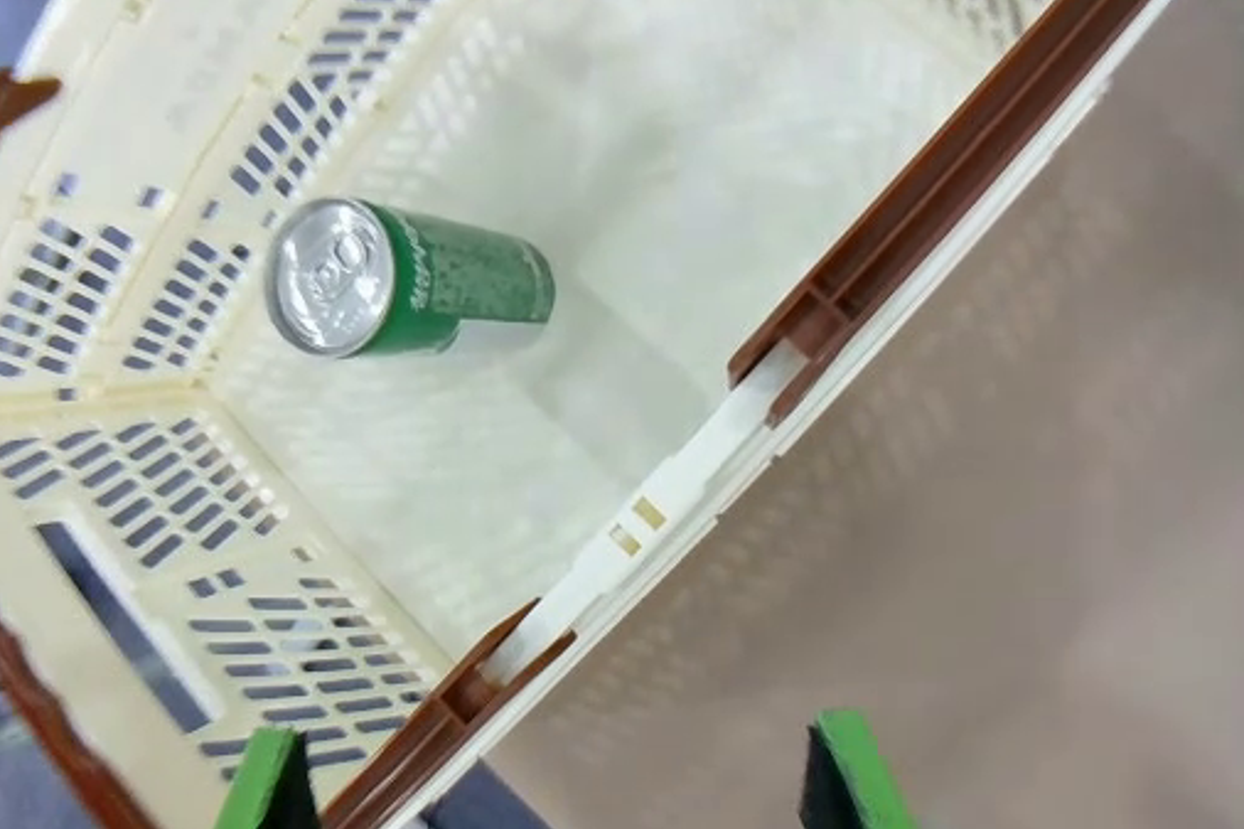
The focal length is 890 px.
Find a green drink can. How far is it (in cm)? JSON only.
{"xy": [370, 281], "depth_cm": 26.5}
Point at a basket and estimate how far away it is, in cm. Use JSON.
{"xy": [195, 530], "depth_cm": 37.2}
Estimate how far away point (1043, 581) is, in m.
0.33
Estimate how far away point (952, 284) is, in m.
0.32
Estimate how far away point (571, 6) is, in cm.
35.7
